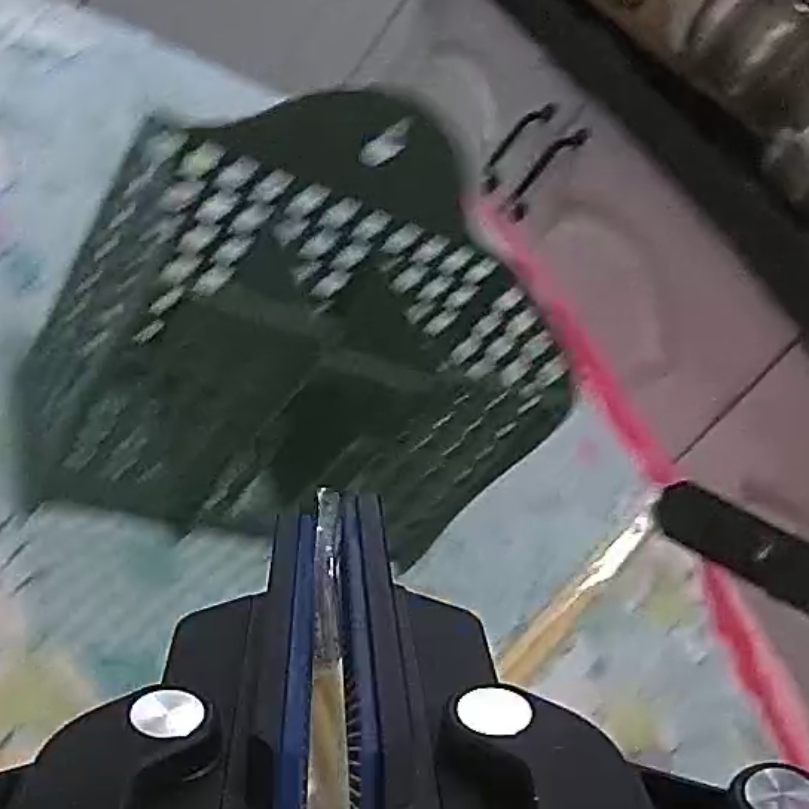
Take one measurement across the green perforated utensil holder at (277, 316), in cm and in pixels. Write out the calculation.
Real size: about 15.0 cm
Edges: (277, 509), (335, 91)
Size in pixels = sqrt((335 - 277)^2 + (509 - 91)^2) = 422 px
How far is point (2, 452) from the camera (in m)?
0.30
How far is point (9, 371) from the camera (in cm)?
33.6
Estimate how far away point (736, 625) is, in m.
0.52
